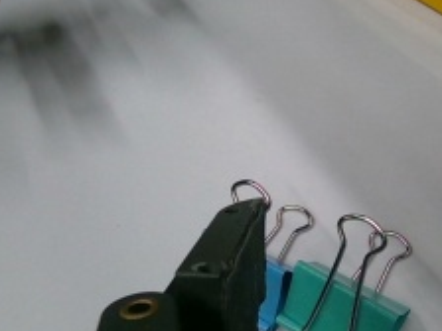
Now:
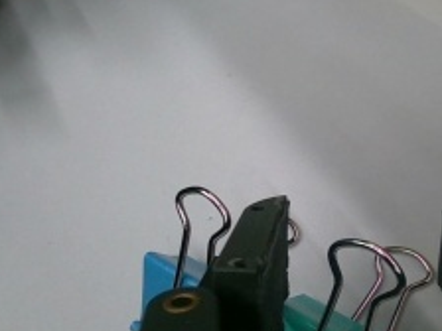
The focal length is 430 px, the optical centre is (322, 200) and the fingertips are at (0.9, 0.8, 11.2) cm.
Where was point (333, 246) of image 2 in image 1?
[341, 219]
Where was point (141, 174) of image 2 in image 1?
[189, 176]
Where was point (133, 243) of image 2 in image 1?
[187, 228]
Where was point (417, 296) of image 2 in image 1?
[399, 264]
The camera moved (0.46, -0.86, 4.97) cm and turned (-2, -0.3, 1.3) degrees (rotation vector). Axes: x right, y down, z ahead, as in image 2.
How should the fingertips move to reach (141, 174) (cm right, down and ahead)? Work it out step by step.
In image 1: (189, 176)
Lens distortion: small
With the camera's turn undone = (189, 176) rotated by (2, 0.3, -1.3) degrees = (190, 164)
Disparity in x = 190 - 141 = 49 px
Pixels from centre = 190 - 322 = -132 px
Depth = (focal length · move right - pixels from centre · move ahead) / disparity = (430 · 0.46 - (-132) · 4.97) / 49 = (197.8 - (-656.04)) / 49 = 853.84 / 49 = 17.4 cm
Right of the camera = (x - centre x) · depth / focal length = (141 - 322) · 17.4 / 430 = -7.3 cm
Down from the camera = (y - centre y) · depth / focal length = (174 - 200) · 17.4 / 430 = -1.1 cm
Offset = (right, down, depth) - fingertips = (-7.3, -1.1, 17.4) - (0.9, 0.8, 11.2) = (-8.2, -1.9, 6.2) cm
Is that point where the fingertips would close? no
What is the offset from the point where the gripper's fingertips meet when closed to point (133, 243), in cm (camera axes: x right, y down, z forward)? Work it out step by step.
In image 1: (187, 228)
Lens distortion: small
With the camera's turn undone = (187, 228) rotated by (2, 0.3, -1.3) degrees = (190, 216)
Disparity in x = 190 - 133 = 57 px
Pixels from centre = 190 - 322 = -132 px
Depth = (focal length · move right - pixels from centre · move ahead) / disparity = (430 · 0.46 - (-132) · 4.97) / 57 = (197.8 - (-656.04)) / 57 = 853.84 / 57 = 15.0 cm
Right of the camera = (x - centre x) · depth / focal length = (133 - 322) · 15.0 / 430 = -6.6 cm
Down from the camera = (y - centre y) · depth / focal length = (243 - 200) · 15.0 / 430 = 1.5 cm
Offset = (right, down, depth) - fingertips = (-6.6, 1.5, 15.0) - (0.9, 0.8, 11.2) = (-7.5, 0.7, 3.8) cm
Is that point where the fingertips would close? no
